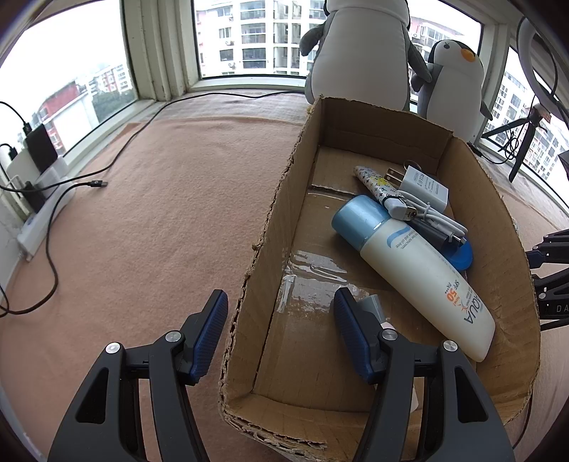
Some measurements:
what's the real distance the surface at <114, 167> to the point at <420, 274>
Somewhere around 37.6 centimeters.
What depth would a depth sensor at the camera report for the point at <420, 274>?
The camera is 10.8 centimeters from the point at <420, 274>.
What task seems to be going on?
Picking or placing items in a box
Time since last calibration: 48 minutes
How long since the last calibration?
It has been 48 minutes since the last calibration.
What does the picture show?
An open cardboard box holding a white bottle with a blue cap, a white cable and other small items sits on a pinkish surface by large windows, with black gripper fingers in front and penguin plush toys behind.
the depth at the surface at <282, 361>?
The surface at <282, 361> sits about 11.0 centimeters away.
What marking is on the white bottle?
It has orange lettering printed on it.
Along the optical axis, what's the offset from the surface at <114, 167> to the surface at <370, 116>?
I'd say -5.2 centimeters.
